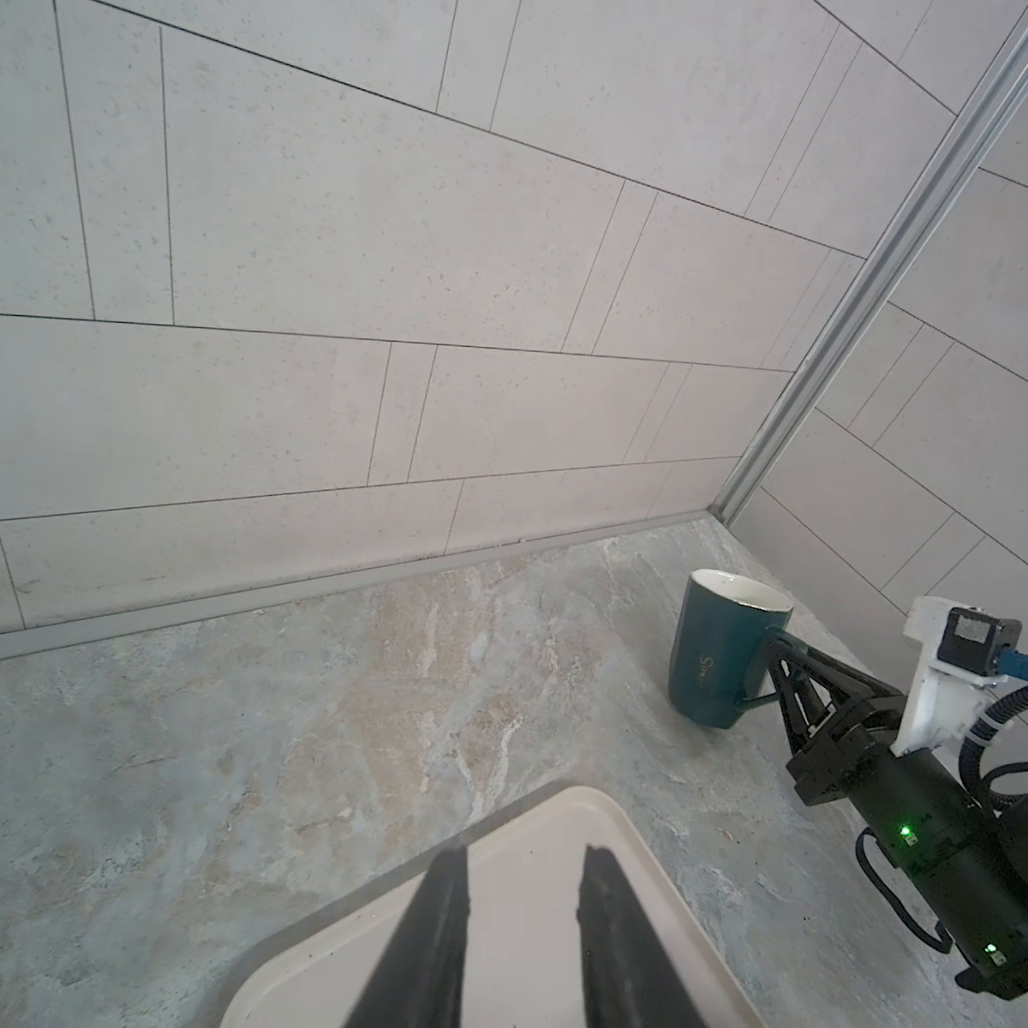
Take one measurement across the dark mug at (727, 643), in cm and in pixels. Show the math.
True size: about 12.4 cm
Edges: (706, 725), (745, 577)
Size in pixels = sqrt((745 - 706)^2 + (725 - 577)^2) = 153 px
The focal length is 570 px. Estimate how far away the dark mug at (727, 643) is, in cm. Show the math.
Distance from the camera = focal length * true size / size in pixels = 570 * 12.4 / 153 = 46.2 cm
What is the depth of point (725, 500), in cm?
85.1
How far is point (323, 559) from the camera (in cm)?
51.5
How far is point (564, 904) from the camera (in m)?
0.367
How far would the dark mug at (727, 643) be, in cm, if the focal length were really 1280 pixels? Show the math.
Distance from the camera = focal length * true size / size in pixels = 1280 * 12.4 / 153 = 103.7 cm
